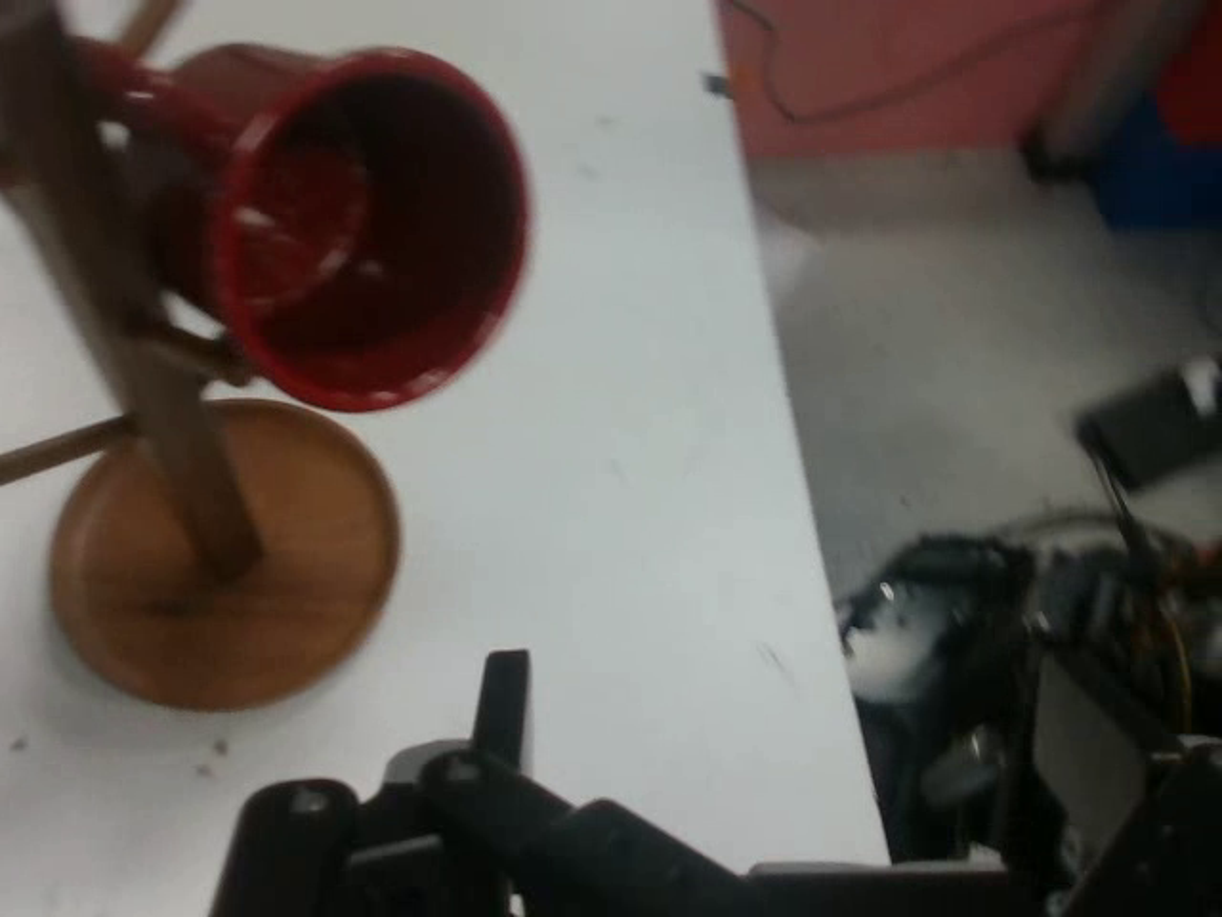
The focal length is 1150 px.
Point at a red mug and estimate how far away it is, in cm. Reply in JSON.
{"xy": [333, 201], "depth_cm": 40.1}
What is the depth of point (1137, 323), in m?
1.364
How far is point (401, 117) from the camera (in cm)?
36.3
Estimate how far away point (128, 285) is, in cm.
33.5
